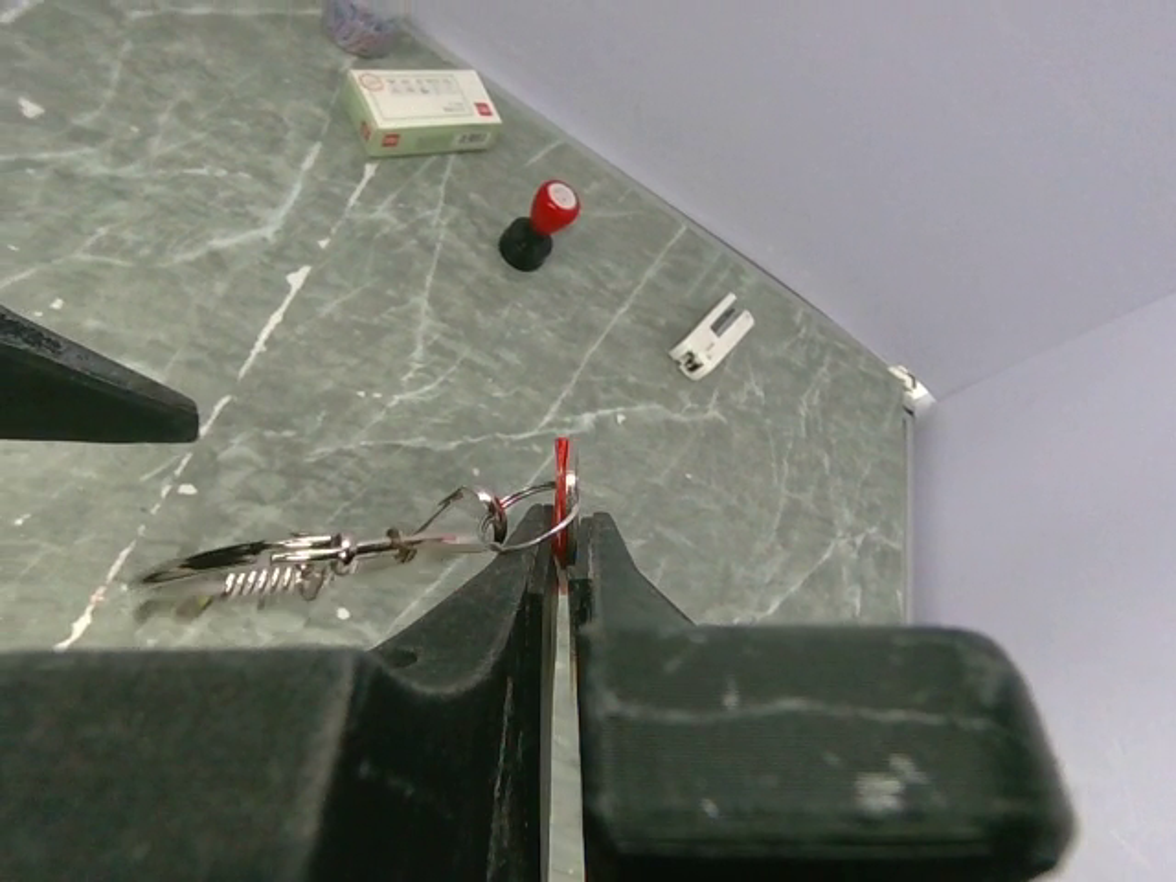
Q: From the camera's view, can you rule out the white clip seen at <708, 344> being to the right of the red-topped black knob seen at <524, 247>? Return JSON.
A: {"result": "no"}
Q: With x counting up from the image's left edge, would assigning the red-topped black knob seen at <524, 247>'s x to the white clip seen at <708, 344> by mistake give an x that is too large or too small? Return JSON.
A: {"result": "too small"}
